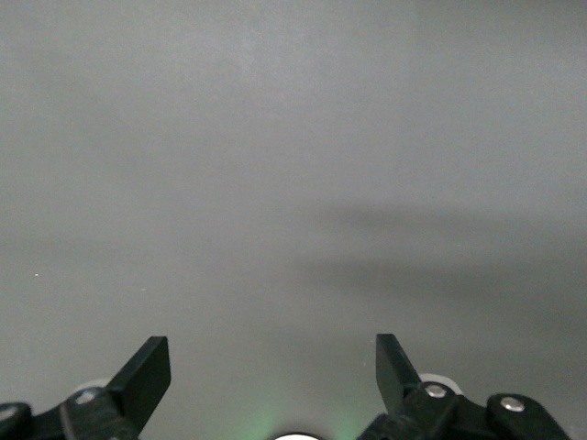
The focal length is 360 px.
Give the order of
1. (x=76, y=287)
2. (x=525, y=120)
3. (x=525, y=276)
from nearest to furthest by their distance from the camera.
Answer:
(x=525, y=120)
(x=525, y=276)
(x=76, y=287)

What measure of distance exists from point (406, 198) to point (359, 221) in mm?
73

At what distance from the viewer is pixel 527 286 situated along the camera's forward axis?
529 millimetres

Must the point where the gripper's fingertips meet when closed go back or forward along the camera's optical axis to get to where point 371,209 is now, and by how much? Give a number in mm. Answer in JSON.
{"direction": "forward", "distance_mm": 350}

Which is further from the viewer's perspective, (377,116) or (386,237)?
(386,237)

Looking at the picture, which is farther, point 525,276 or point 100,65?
point 525,276

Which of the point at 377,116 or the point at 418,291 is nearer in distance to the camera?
the point at 377,116

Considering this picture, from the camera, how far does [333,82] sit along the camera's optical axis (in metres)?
0.469

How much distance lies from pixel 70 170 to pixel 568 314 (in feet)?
2.589

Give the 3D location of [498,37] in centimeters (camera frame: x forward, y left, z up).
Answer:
(43.8, -25.1, 23.3)

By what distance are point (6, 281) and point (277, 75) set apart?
570 mm

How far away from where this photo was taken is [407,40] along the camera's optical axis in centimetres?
44.7

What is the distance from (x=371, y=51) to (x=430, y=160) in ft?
0.538

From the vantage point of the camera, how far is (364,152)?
1.614 ft

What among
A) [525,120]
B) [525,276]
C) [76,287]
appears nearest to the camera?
[525,120]

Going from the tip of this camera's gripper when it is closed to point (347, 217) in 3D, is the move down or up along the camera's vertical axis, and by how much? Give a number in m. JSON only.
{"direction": "up", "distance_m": 0.071}

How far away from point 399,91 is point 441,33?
0.083 m

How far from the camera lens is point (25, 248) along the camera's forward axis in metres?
0.580

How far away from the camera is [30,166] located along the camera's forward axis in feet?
1.765

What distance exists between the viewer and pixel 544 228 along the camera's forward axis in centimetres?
50.2

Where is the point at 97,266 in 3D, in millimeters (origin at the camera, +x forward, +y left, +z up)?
(580, 326, -70)

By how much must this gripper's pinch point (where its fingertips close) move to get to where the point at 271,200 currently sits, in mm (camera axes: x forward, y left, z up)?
(359, 27, 97)

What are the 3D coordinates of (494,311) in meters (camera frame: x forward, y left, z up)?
(0.545, -0.307, -0.135)

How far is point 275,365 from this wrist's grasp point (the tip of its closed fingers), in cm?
47.9

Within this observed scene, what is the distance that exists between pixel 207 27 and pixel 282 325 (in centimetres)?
45.2

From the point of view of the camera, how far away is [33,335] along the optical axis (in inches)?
24.80

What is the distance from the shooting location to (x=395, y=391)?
122mm
